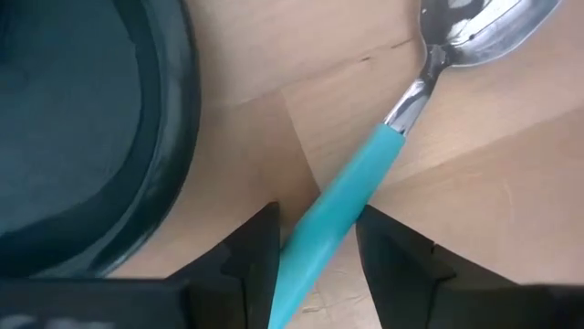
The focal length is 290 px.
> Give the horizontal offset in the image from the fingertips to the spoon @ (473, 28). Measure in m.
right: 0.046
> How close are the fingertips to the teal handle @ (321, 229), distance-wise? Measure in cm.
1.3
